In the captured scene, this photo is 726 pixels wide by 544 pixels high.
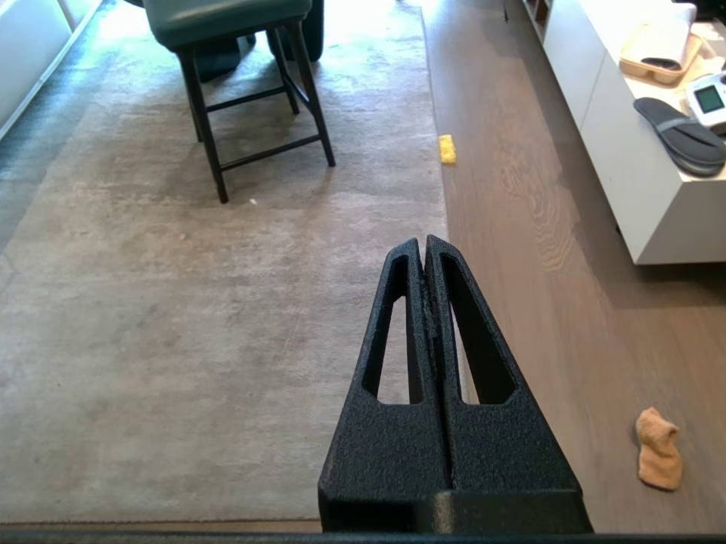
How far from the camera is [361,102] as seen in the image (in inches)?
78.58

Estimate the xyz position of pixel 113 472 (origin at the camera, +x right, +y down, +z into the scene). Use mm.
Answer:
(-581, 469, 1138)

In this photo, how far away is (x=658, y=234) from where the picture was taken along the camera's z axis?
1186 millimetres

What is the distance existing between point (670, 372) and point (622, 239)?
0.46 metres

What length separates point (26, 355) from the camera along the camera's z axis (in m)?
1.35

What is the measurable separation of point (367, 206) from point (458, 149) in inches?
17.15

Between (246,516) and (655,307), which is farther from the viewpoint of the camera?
(655,307)

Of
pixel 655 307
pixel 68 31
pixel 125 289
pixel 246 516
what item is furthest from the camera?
pixel 68 31

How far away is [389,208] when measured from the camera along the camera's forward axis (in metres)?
1.61

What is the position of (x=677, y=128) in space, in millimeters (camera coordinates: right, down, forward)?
(728, -331, 1094)

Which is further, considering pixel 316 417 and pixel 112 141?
pixel 112 141

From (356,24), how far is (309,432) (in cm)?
203.0

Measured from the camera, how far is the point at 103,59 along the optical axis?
7.669ft

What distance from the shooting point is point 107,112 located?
205.5 cm

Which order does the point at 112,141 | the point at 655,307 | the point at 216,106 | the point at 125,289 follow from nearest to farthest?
the point at 655,307, the point at 125,289, the point at 216,106, the point at 112,141

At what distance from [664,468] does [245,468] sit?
3.080 feet

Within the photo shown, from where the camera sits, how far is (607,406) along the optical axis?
3.791ft

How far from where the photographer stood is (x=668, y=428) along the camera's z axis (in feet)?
3.43

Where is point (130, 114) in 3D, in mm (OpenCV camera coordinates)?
(-958, -649, 2039)

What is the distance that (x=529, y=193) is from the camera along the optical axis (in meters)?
1.62

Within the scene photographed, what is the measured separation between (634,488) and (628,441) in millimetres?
106

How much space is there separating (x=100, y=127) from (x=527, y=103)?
67.81 inches

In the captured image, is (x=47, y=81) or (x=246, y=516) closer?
(x=246, y=516)
